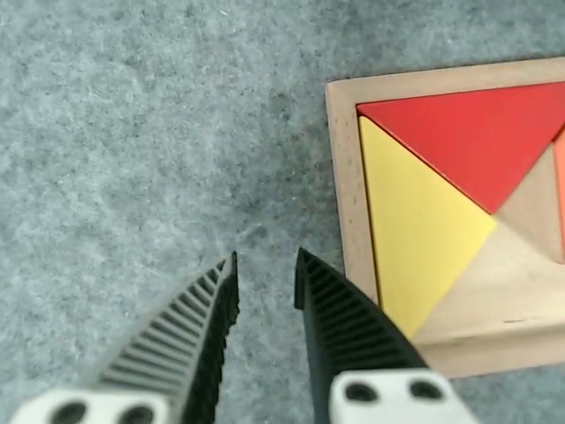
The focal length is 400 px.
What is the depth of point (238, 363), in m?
0.163
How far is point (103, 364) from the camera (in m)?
0.082
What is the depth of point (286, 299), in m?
0.163
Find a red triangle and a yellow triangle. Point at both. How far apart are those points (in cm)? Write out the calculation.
Red triangle: at (481, 139), depth ≈ 15.7 cm
Yellow triangle: at (428, 229), depth ≈ 15.6 cm
Gap across the image ≈ 4.1 cm
Depth gap = 15.7 - 15.6 = 0.1 cm
Total distance = √(gap across the image² + depth gap²) = √(4.1² + 0.1²) = 4.1 cm
